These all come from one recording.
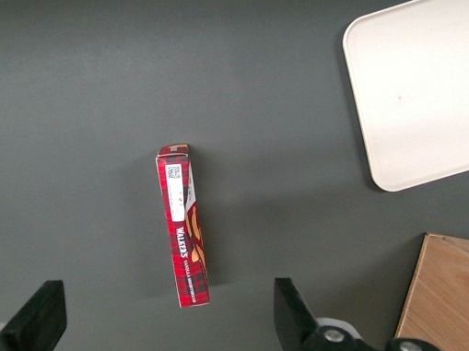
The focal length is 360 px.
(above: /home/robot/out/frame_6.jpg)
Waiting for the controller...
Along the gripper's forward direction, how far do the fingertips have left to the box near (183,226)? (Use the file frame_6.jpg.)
291 mm
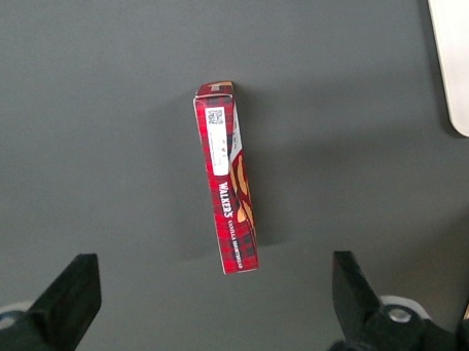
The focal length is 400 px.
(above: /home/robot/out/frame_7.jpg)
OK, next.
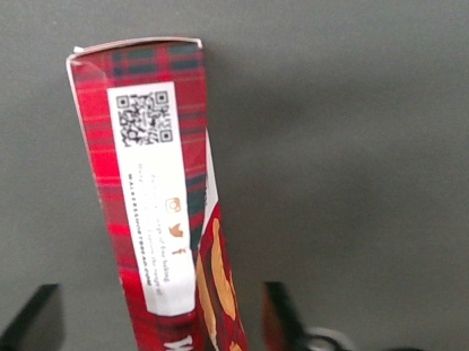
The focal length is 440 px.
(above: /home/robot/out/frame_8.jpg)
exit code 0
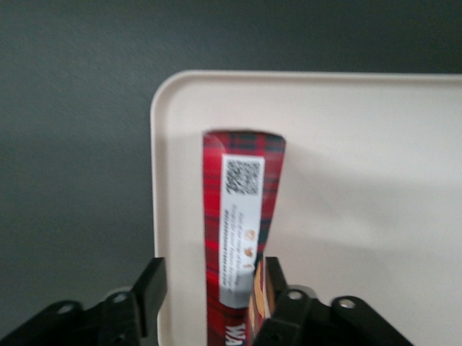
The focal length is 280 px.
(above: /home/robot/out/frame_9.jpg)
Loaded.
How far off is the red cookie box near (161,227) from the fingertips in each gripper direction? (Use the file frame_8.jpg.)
3 mm to the right; 35 mm up; 26 mm back
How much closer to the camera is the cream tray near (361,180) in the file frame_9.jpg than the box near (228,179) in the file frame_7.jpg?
202 mm
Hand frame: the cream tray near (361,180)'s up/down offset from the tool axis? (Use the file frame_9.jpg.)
37 mm up
